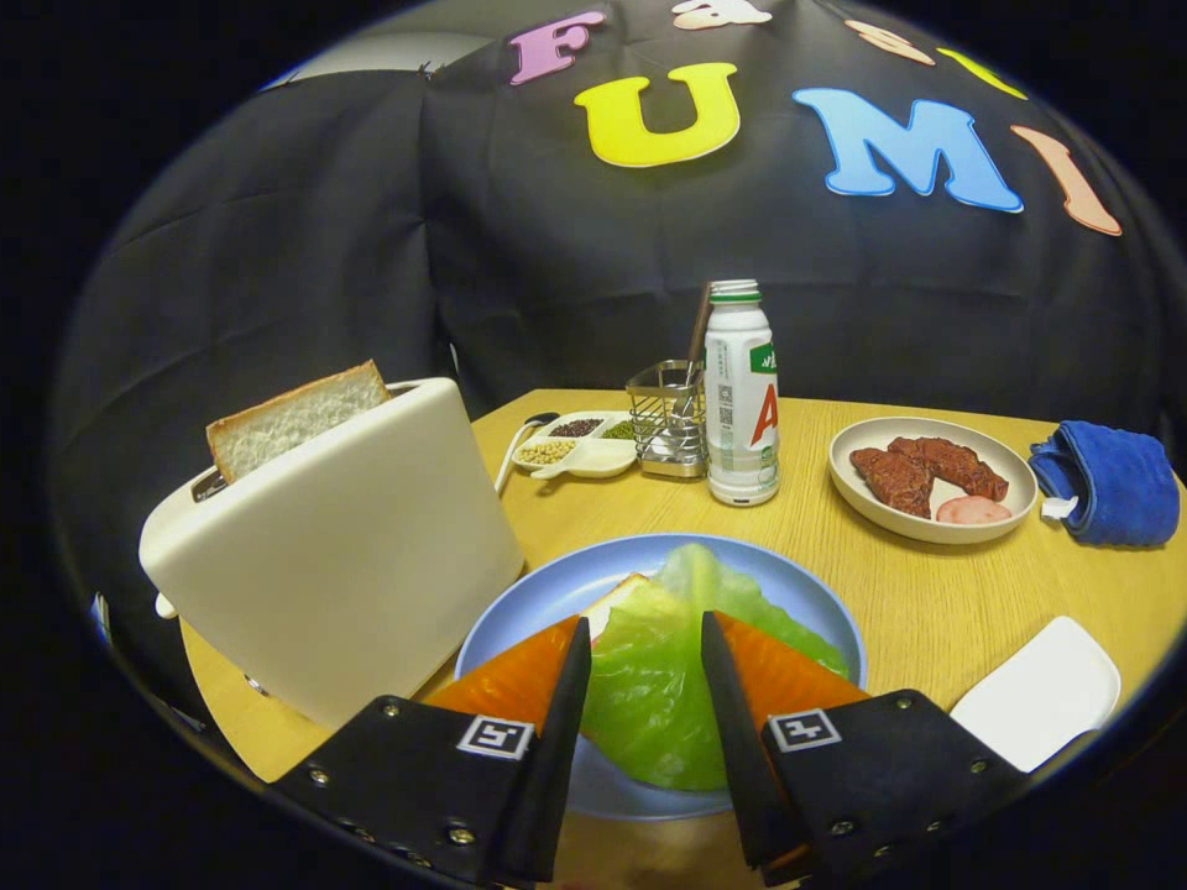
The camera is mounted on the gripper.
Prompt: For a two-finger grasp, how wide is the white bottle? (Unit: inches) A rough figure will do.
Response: 2

